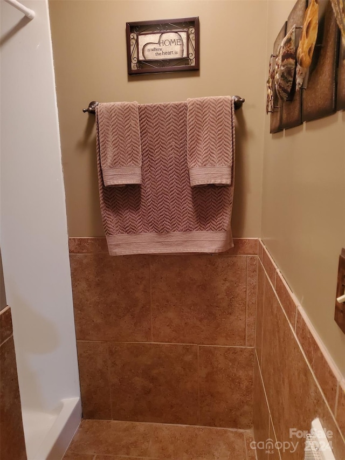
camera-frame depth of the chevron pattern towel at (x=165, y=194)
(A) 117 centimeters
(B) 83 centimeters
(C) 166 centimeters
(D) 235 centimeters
C
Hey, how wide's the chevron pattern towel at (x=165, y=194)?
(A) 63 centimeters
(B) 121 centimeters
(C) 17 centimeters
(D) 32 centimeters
A
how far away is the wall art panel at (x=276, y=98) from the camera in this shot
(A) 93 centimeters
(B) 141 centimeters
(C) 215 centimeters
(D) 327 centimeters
B
